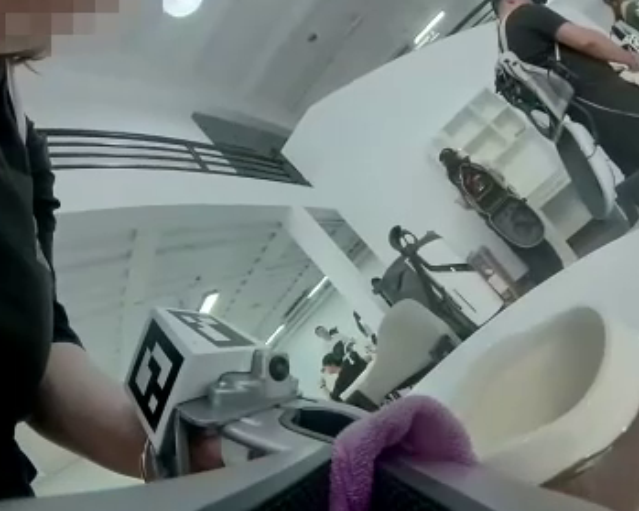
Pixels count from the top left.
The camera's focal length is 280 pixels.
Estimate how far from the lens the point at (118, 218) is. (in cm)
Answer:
Close to 185.7 cm.
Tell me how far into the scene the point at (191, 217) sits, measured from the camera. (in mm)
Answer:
Around 2448 mm.
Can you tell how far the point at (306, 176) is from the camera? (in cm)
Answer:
The point at (306, 176) sits about 461.2 cm away.
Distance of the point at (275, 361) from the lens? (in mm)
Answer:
Roughly 185 mm.
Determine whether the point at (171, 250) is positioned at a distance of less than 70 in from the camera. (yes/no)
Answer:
no
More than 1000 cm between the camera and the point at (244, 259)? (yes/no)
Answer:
no
